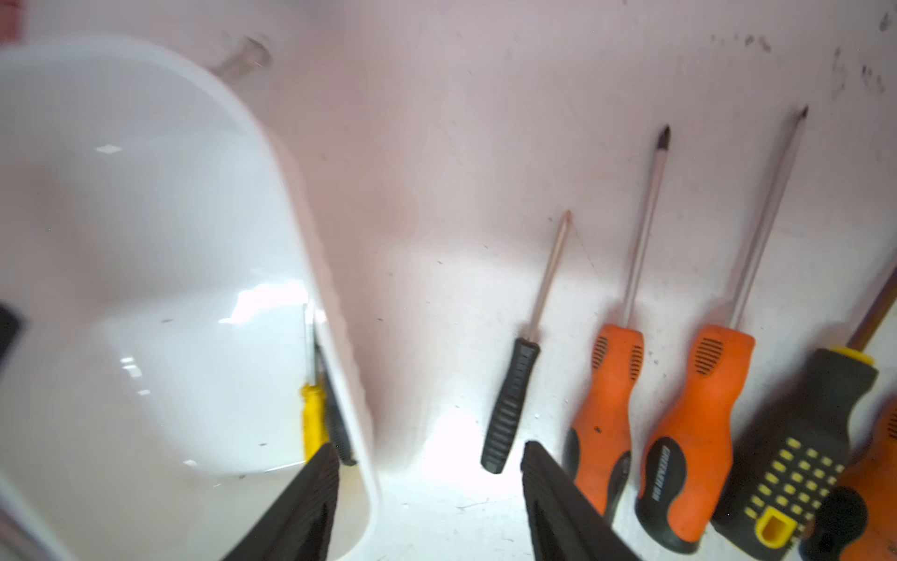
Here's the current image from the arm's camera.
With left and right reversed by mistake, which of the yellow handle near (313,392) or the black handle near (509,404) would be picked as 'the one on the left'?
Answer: The black handle
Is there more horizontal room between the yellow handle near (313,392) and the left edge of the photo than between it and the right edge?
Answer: No
